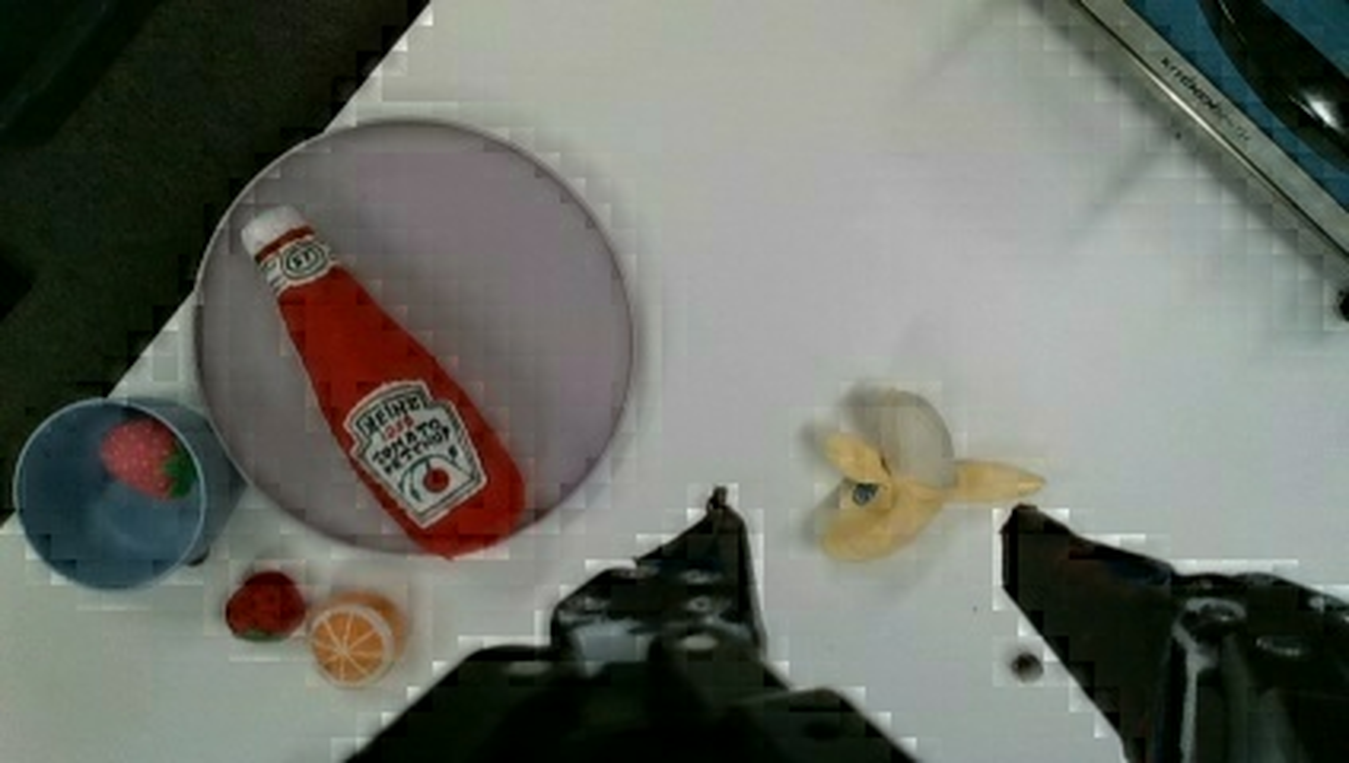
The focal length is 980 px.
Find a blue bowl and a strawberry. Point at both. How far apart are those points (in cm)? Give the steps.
Blue bowl: at (62, 526), depth ≈ 55.2 cm
Strawberry: at (268, 605), depth ≈ 56.0 cm
Gap across the image ≈ 12.2 cm
Depth gap = 56.0 - 55.2 = 0.8 cm
Total distance = √(gap across the image² + depth gap²) = √(12.2² + 0.8²) = 12.2 cm
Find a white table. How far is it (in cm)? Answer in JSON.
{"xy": [956, 205], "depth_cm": 57.5}
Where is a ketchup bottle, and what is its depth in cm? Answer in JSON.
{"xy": [383, 408], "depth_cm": 51.6}
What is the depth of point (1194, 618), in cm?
12.3
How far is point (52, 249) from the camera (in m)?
1.311
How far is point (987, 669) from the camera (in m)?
0.576
